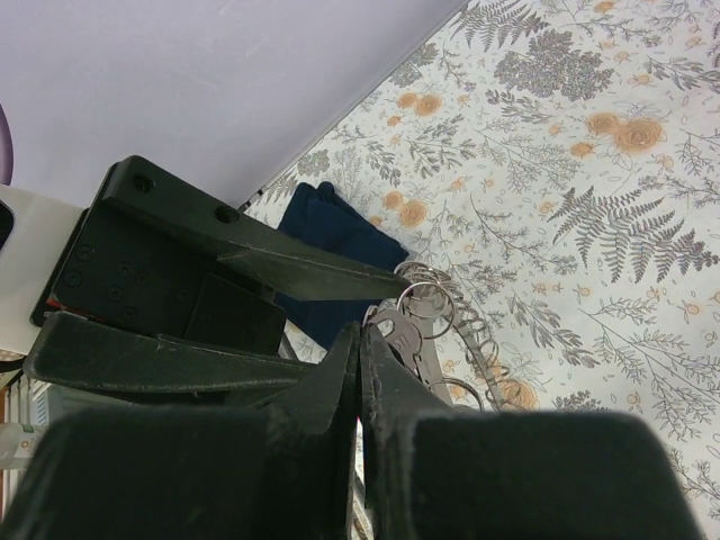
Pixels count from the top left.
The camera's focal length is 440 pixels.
[INFO] the spot at pixel [686, 398] depth value: 36.3cm
[INFO] the spot at pixel [622, 114] depth from viewpoint: 49.0cm
[INFO] nearer of the spot at pixel [628, 141] and the spot at pixel [186, 69]: The spot at pixel [628, 141]
[INFO] the spot at pixel [105, 42] to the spot at pixel [186, 69] straight line: 10.2cm
